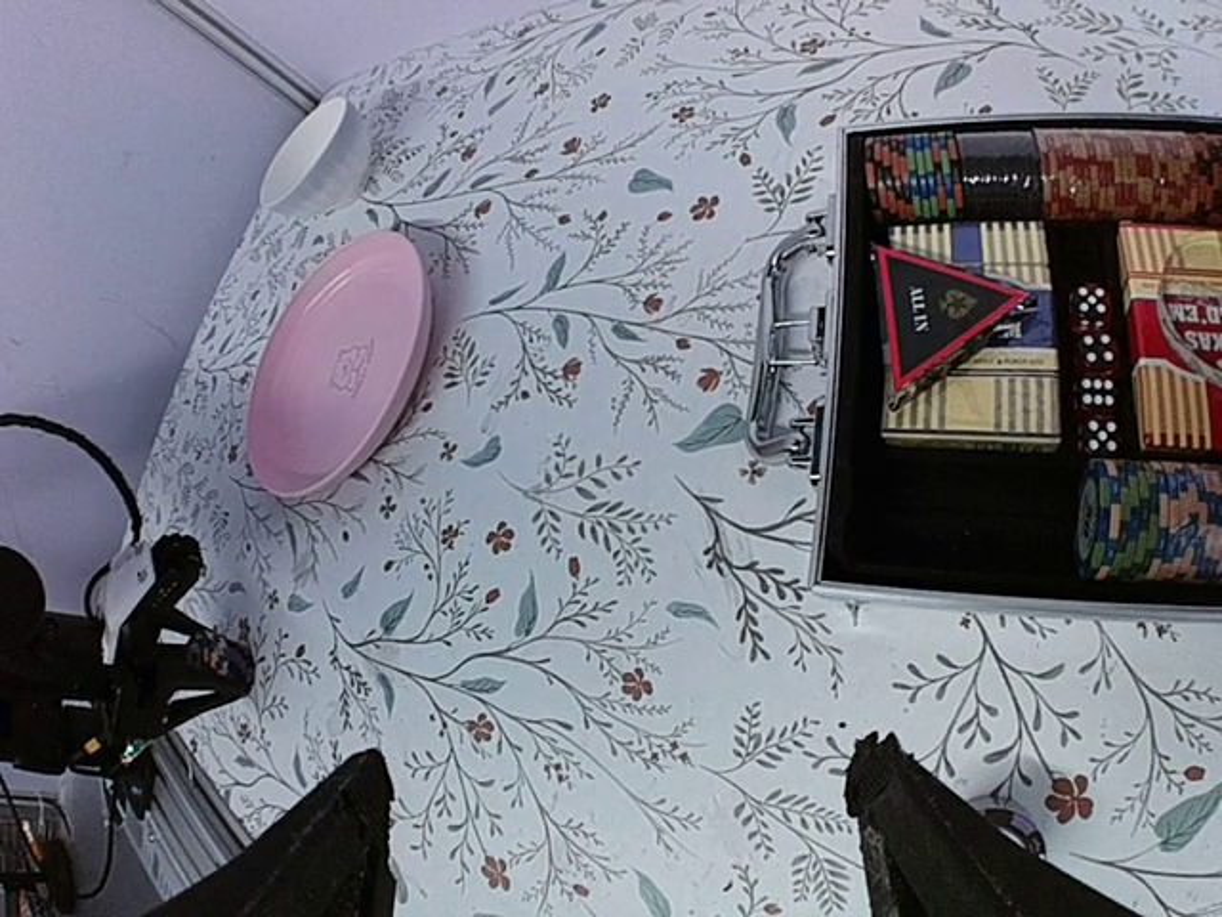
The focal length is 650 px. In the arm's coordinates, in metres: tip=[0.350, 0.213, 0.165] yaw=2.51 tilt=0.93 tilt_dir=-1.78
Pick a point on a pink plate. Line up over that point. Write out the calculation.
Pink plate: pixel (340, 363)
Spot straight below the gripper: (826, 727)
Error right in the picture ≈ -0.305 m
Error up in the picture ≈ 0.240 m
Picture right, in the arm's axes = (cos(yaw), sin(yaw)) = (cos(2.51), sin(2.51)) = (-0.807, 0.590)
Picture up, in the arm's axes = (-sin(yaw), cos(yaw)) = (-0.590, -0.807)
Move = error right · picture right + error up · picture up = -0.305 · (-0.807, 0.590) + 0.240 · (-0.590, -0.807) = (0.105, -0.374) m
Goal = tip + move = (0.350, 0.213) + (0.105, -0.374) = (0.455, -0.161) m
Distance to move = √(0.105² + (-0.374)²) = 0.388 m
Lined up to begin with (within 0.02 m)? 0.388 ≥ 0.02, so no
